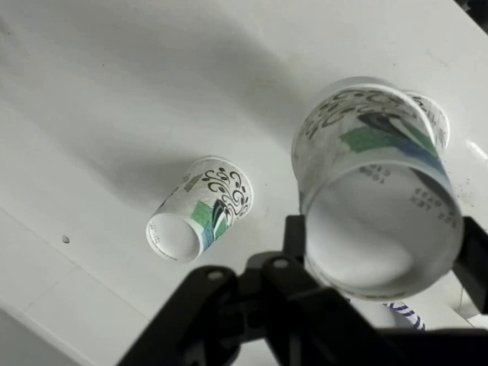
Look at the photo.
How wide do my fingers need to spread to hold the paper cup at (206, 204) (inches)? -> Maybe 2.6 inches.
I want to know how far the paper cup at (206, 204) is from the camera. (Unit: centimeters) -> It's 41.3 centimeters away.
